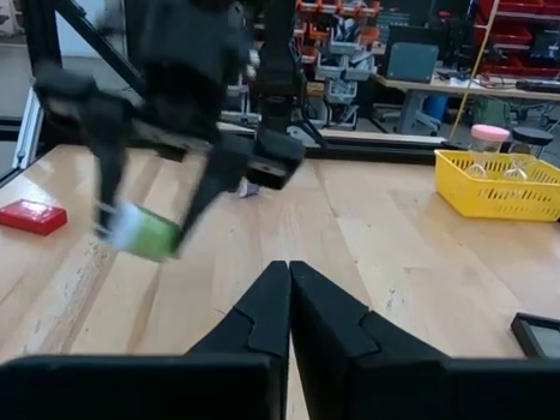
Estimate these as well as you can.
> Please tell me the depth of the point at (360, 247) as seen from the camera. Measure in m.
0.426 m.
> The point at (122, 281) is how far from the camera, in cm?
33.2 cm.
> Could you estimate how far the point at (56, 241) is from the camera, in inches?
14.6 in.
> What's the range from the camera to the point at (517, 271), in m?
0.416 m.
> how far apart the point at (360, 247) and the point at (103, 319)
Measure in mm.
264 mm.
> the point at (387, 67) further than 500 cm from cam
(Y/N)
N.
